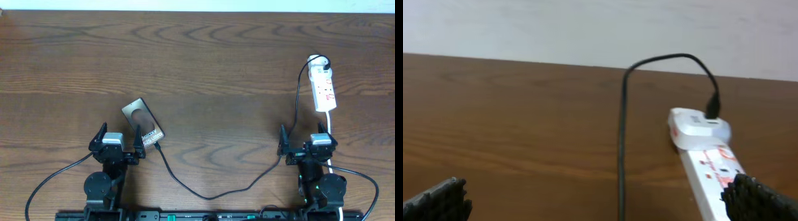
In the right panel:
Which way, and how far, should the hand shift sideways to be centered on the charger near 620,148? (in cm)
Approximately 4.0 cm right.
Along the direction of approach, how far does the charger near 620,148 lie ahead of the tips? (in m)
0.244 m from the fingertips.
